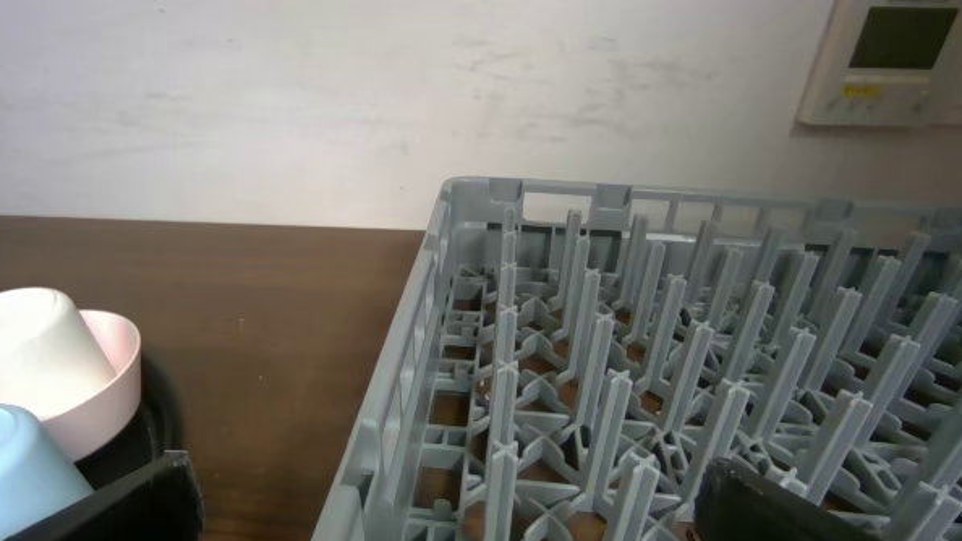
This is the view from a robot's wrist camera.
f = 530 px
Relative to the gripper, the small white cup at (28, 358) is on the left.
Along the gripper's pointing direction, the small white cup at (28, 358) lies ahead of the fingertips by 16.4 centimetres.
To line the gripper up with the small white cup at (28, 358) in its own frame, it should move 22.4 centimetres to the left and 7.8 centimetres down.
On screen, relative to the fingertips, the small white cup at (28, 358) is higher.
